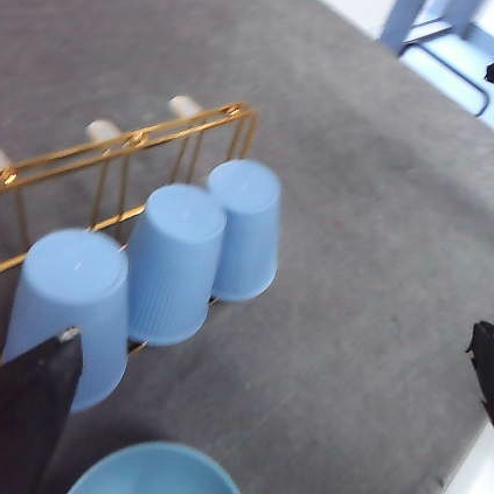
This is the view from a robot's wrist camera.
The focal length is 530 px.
Along the tool axis, the cups sit beyond the tool tip by 22.3 centimeters.
Along the tool axis, the bowl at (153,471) sits beyond the tool tip by 17.2 centimeters.
The lateral correction needed for the bowl is to the left.
Measured sideways from the fingers, the position of the cups is 7.1 centimeters to the left.
Pointing the TCP at the bowl means moving it in the image down.
